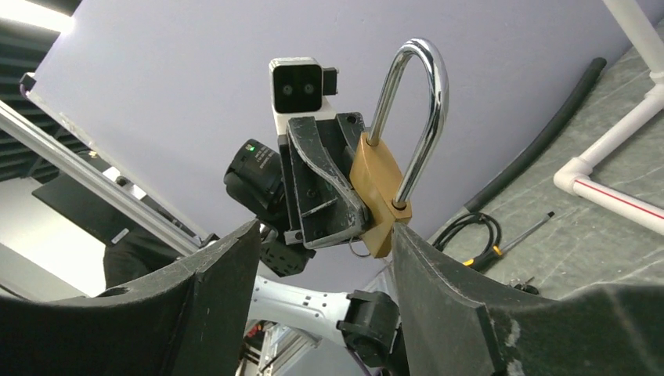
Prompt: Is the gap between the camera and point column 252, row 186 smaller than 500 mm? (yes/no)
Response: Yes.

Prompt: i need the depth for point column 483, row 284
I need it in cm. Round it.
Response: The camera is 8 cm from point column 483, row 284.

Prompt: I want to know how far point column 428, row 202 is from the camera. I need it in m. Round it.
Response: It's 0.76 m away.

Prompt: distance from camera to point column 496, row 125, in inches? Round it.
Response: 28 in, roughly.

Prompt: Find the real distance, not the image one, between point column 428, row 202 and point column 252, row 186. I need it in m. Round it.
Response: approx 0.51 m

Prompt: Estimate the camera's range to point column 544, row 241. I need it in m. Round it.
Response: Its depth is about 0.50 m.

